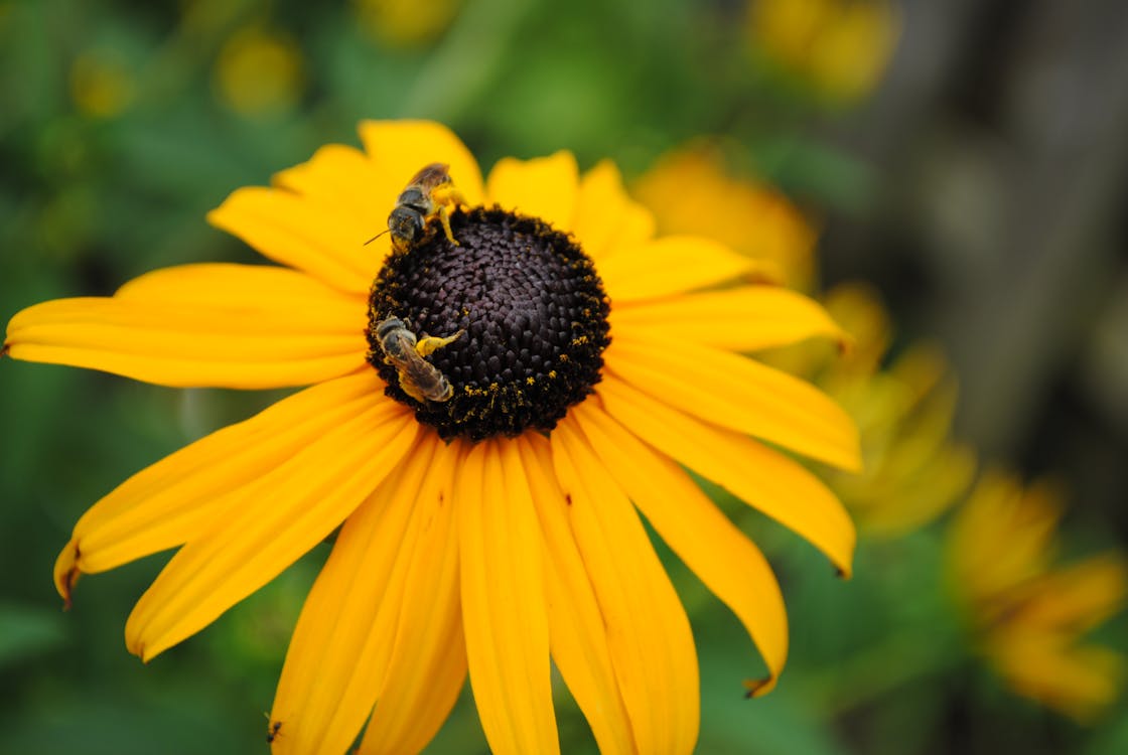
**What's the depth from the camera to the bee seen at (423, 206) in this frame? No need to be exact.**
12 centimetres

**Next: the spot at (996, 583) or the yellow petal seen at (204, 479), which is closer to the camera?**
the yellow petal seen at (204, 479)

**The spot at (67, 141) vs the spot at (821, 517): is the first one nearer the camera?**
no

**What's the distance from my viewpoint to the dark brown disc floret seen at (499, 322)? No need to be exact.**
12 centimetres

